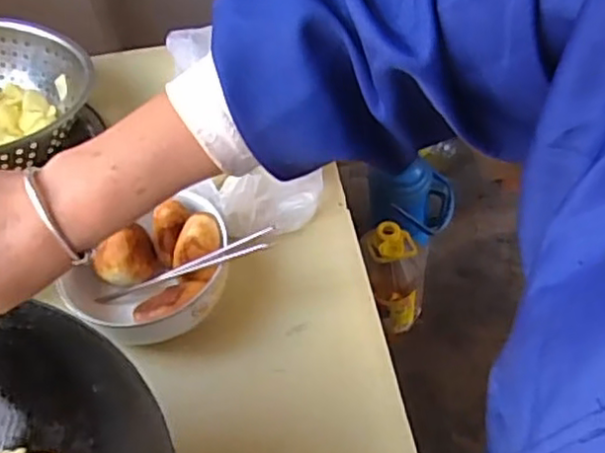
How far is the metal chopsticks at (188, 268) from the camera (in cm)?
72.4
